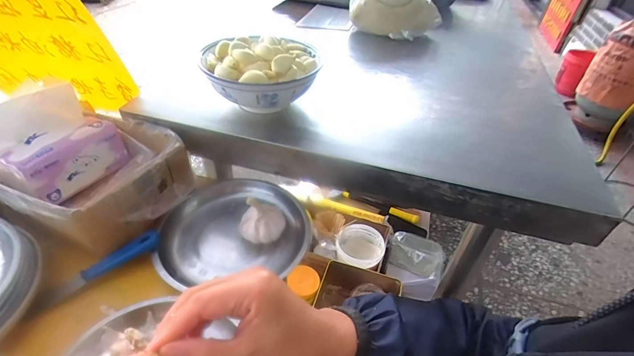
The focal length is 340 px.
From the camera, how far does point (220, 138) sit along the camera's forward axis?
43.5cm

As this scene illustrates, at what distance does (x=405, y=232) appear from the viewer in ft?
3.247

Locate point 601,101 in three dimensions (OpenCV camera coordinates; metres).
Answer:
(1.522, -0.409, 1.831)

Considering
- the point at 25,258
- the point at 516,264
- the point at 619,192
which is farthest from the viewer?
the point at 619,192

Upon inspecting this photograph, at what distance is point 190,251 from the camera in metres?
0.427

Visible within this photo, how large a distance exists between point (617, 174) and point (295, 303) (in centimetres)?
213.5

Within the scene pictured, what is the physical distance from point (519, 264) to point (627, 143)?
96.6 cm

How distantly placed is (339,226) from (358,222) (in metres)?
0.053

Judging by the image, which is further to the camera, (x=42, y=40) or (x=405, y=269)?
(x=405, y=269)

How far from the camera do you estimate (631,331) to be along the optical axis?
0.196 metres

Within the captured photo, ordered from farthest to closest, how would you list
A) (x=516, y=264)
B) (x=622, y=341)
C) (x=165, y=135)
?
1. (x=516, y=264)
2. (x=165, y=135)
3. (x=622, y=341)

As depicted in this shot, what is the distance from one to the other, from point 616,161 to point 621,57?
0.502 meters

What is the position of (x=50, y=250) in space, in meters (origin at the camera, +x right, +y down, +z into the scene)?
(-0.311, 0.085, 0.398)

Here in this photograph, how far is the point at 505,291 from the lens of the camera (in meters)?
1.180

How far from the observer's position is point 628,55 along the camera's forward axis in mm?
1631

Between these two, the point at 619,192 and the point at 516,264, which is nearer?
the point at 516,264

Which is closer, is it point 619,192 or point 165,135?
point 165,135

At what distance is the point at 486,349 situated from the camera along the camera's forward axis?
0.309m

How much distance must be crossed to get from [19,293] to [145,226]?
0.130 meters

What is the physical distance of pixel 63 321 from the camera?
0.347 meters

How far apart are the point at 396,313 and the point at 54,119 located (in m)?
0.451

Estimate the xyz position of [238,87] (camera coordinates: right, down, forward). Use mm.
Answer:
(-91, -105, 396)

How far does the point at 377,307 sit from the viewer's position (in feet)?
0.905
